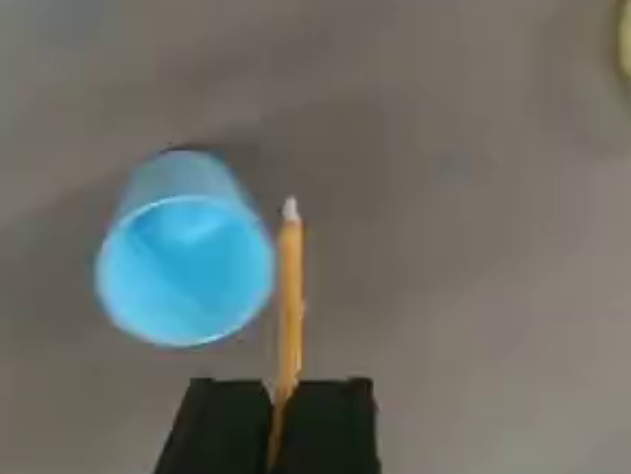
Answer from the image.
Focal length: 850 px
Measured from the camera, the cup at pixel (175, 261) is 17.8 in away.
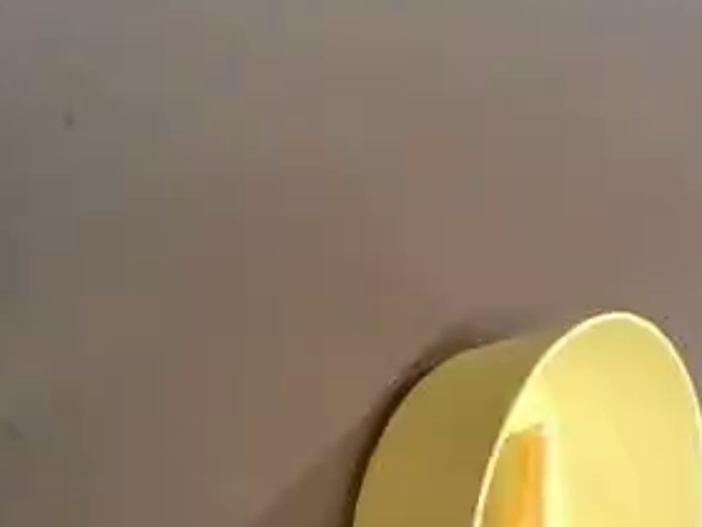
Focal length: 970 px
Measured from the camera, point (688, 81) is 14.4 in away.
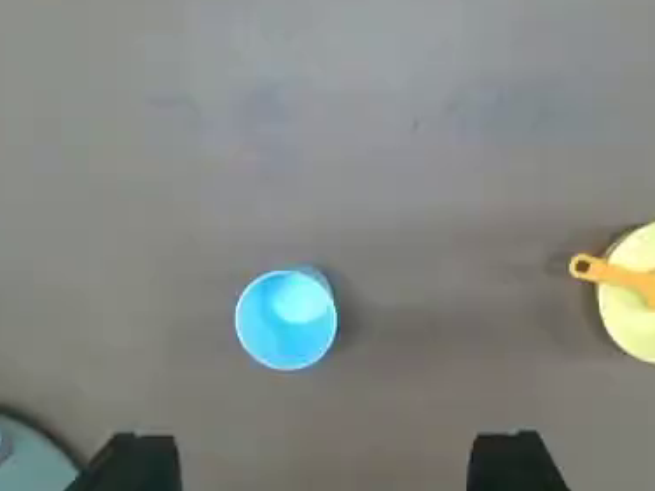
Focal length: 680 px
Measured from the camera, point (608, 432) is 23.5 in away.
